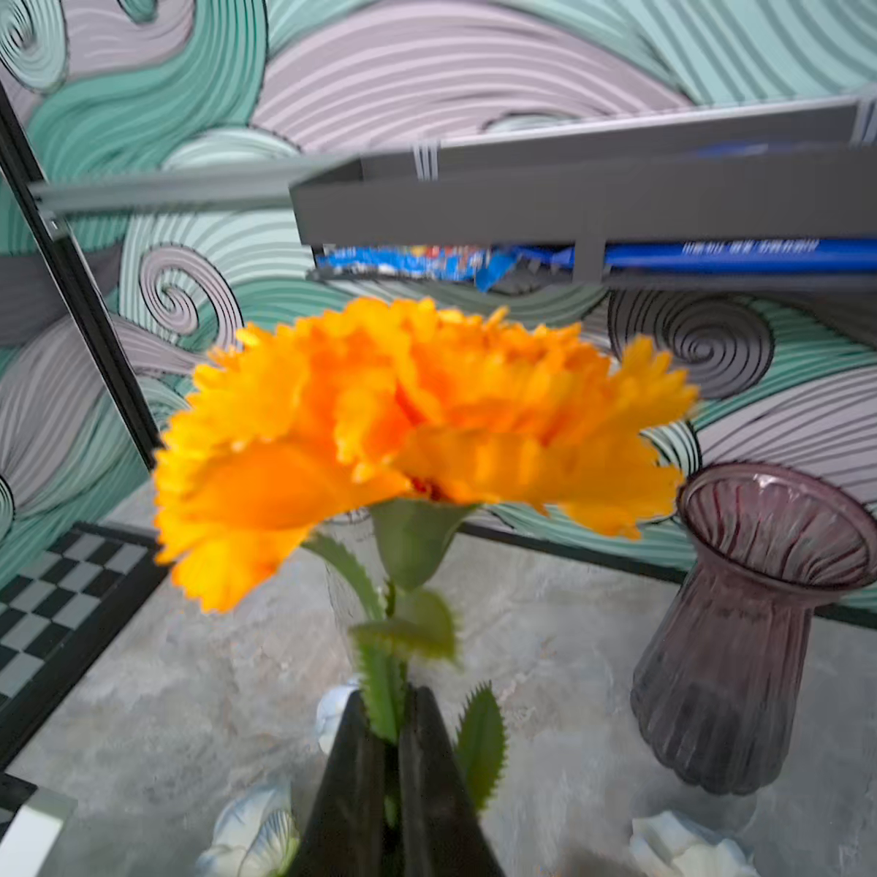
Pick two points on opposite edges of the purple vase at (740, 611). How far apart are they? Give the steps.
Physical size: about 22.4 cm
Endpoints: (661, 762), (811, 477)
Apparent size = sqrt((811 - 661)^2 + (762 - 477)^2) = 322 px
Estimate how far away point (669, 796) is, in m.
0.361
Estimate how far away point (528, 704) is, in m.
0.425
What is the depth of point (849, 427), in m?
0.409
